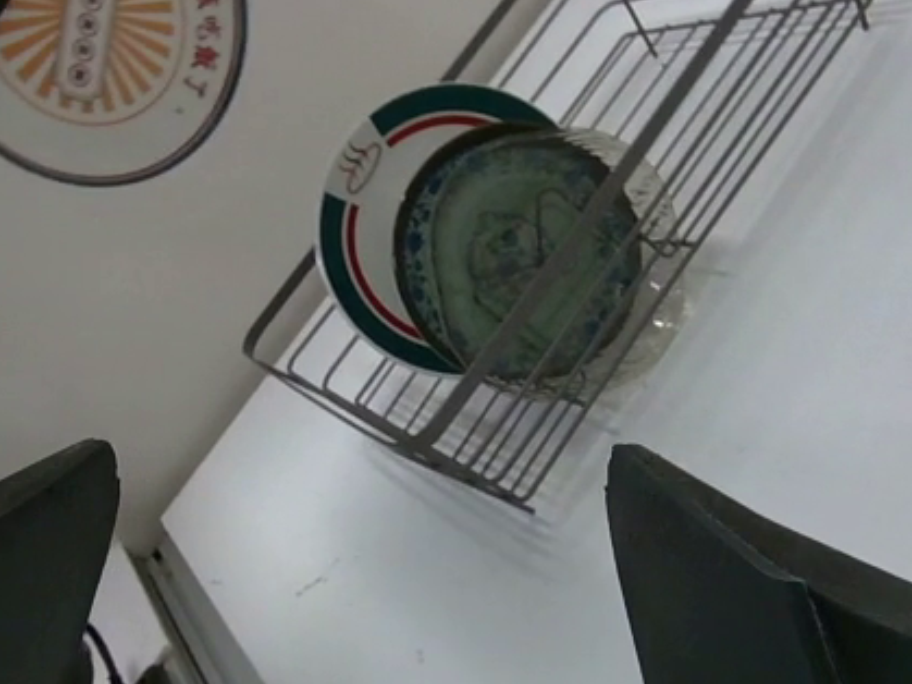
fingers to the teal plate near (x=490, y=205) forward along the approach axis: 29.1 centimeters
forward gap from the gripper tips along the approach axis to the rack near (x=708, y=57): 30.7 centimeters
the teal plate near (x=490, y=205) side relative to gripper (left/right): right
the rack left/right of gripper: right
